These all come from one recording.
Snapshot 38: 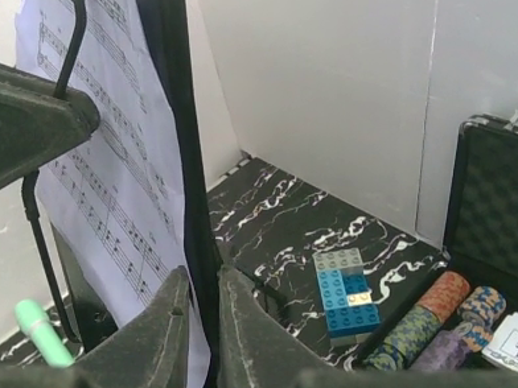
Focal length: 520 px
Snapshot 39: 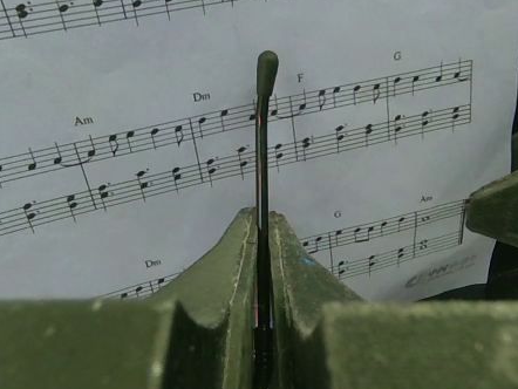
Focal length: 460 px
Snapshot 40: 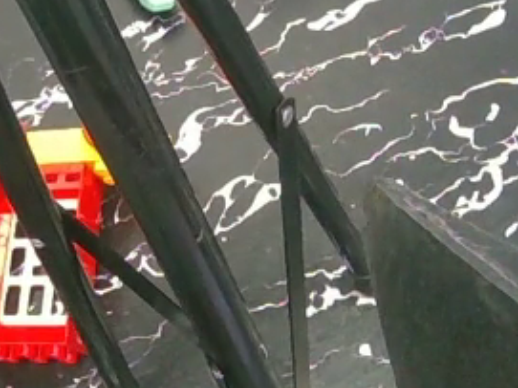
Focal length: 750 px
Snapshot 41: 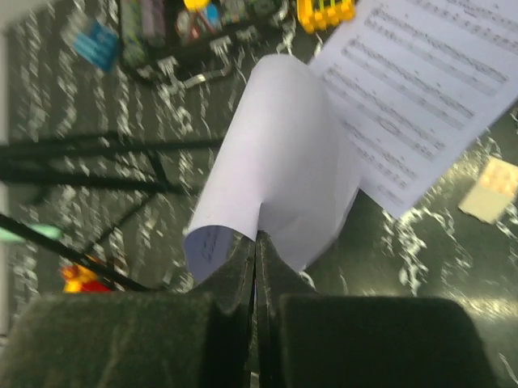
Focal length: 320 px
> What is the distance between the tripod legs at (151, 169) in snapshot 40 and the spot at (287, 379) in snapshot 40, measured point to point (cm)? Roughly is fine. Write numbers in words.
twenty-three centimetres
